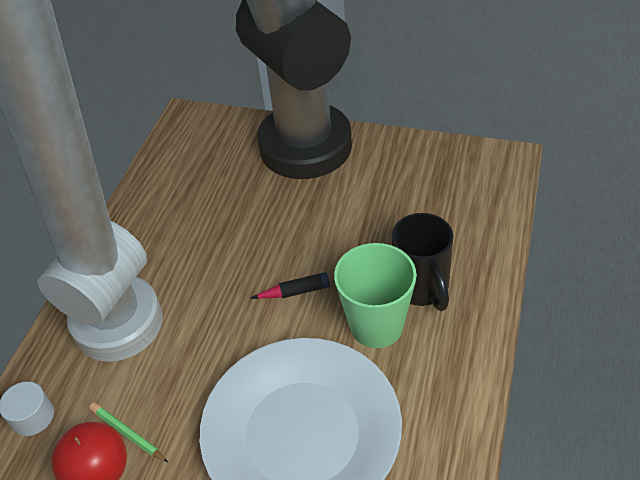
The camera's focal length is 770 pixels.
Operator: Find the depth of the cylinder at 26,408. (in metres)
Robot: 0.798 metres.
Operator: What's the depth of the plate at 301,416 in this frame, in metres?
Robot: 0.803 metres.
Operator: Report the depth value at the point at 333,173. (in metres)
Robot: 1.041 metres.
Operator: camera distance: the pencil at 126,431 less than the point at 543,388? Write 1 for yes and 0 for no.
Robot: 1
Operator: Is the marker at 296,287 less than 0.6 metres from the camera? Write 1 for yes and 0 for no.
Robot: 0
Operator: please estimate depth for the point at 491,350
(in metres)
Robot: 0.843 metres.
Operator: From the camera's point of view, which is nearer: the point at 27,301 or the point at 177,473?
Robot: The point at 177,473.
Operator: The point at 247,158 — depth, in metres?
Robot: 1.073 metres.
